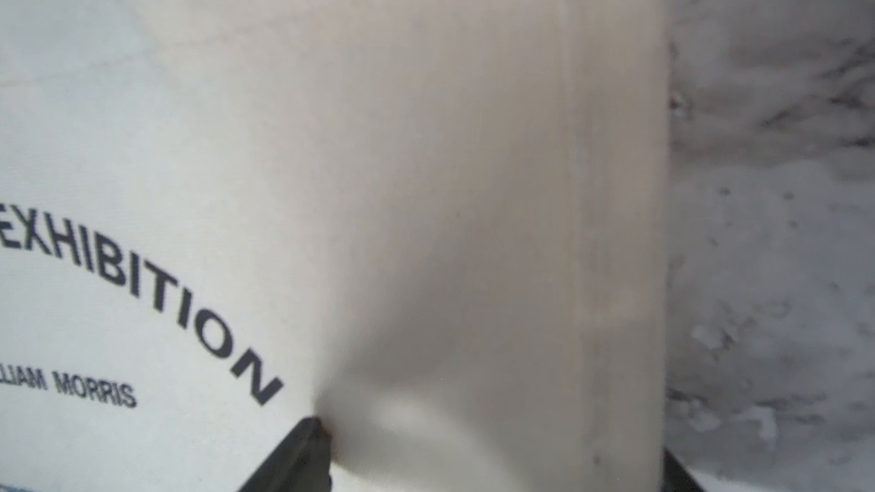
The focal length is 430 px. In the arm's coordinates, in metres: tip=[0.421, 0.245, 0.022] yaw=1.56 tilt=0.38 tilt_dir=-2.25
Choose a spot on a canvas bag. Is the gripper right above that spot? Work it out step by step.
Canvas bag: pixel (254, 81)
Going straight down, the gripper lands at: (457, 447)
Gap right in the image ~ -0.034 m
Gap up in the image ~ 0.073 m
Image right, in the arm's axes = (cos(yaw), sin(yaw)) = (cos(1.56), sin(1.56)) = (0.011, 1.000)
Image up, in the arm's axes = (-sin(yaw), cos(yaw)) = (-1.000, 0.011)
Move = gap right * image right + gap up * image up = -0.034 * (0.011, 1.000) + 0.073 * (-1.000, 0.011) = (-0.073, -0.033) m
Goal = tip + move = (0.421, 0.245) + (-0.073, -0.033) = (0.348, 0.212) m
Length of the move = sqrt((-0.073)**2 + (-0.033)**2) = 0.080 m
Lined up (within 0.02 m)? 0.080 >= 0.02, so no
